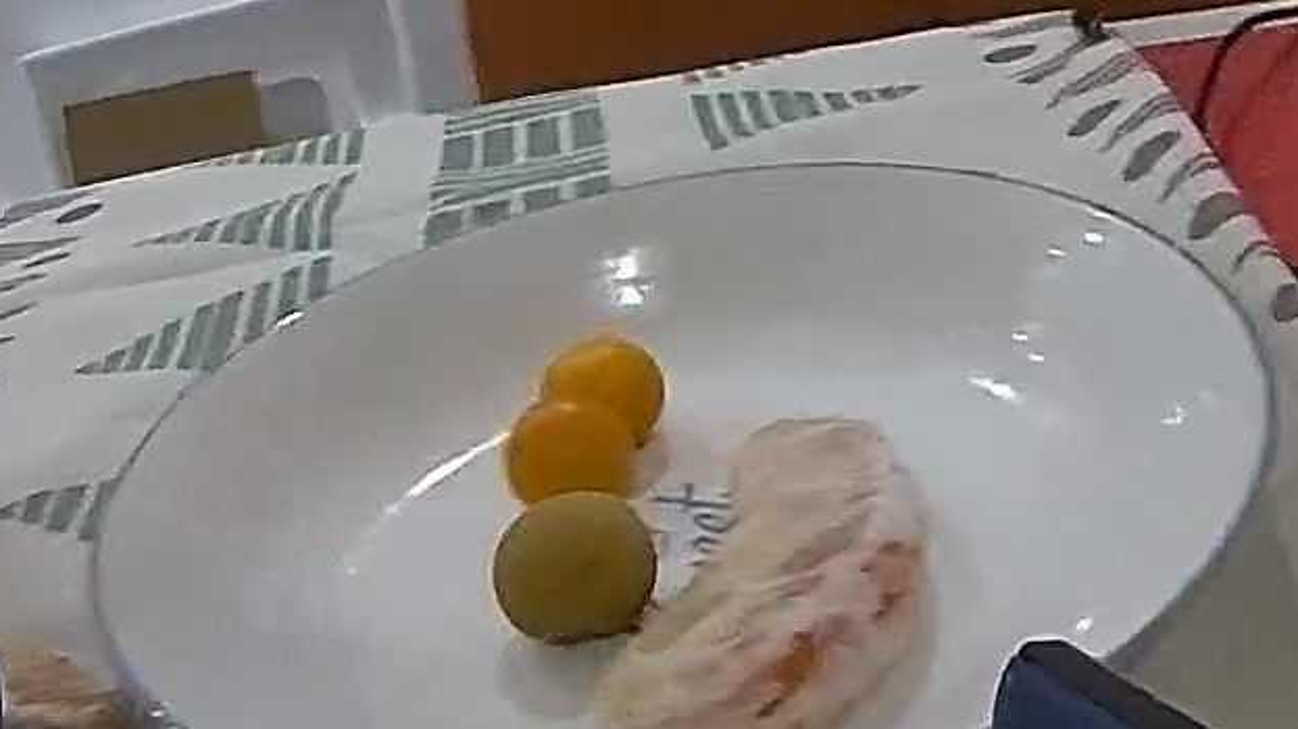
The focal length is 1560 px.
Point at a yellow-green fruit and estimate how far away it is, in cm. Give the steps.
Pixel: (576, 559)
Opposite edges: (492, 567), (655, 567)
Size in pixels = 655 - 492 = 163 px
Real size ~ 2.8 cm
Distance = focal length * real size / size in pixels = 1560 * 2.8 / 163 = 26.8 cm
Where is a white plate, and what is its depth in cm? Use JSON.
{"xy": [1074, 398], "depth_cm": 27.5}
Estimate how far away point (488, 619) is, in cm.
27.9
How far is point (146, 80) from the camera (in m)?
1.803
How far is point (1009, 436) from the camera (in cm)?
28.1
